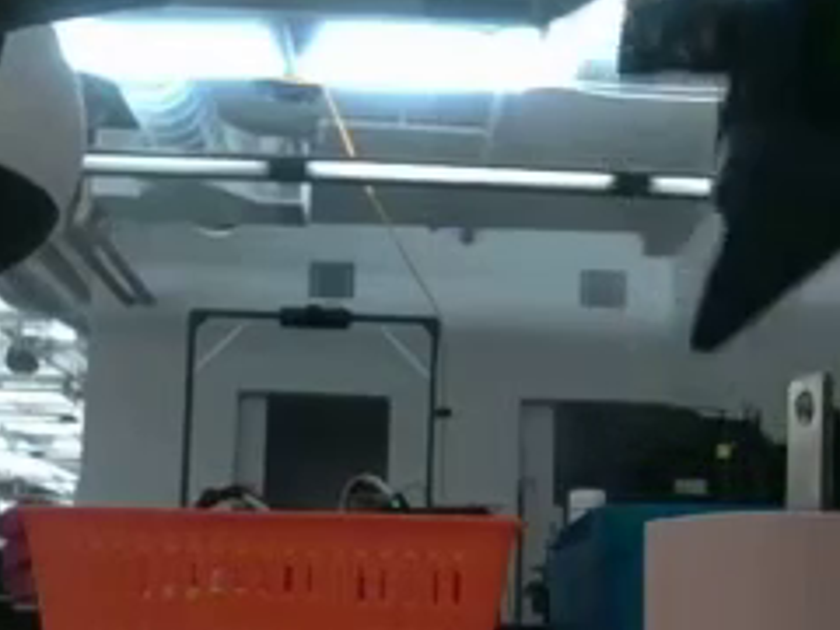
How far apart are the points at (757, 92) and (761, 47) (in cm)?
1.5
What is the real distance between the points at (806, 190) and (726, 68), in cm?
7.8
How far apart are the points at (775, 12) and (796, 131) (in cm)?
6.3
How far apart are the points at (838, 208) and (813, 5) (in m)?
0.09
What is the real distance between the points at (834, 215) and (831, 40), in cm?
7.9
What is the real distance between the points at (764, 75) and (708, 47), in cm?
2.6
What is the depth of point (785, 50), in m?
0.39
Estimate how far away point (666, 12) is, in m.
0.38
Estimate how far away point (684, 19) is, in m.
0.38
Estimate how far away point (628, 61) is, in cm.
41.3
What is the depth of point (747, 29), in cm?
38.8
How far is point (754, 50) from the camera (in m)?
0.40
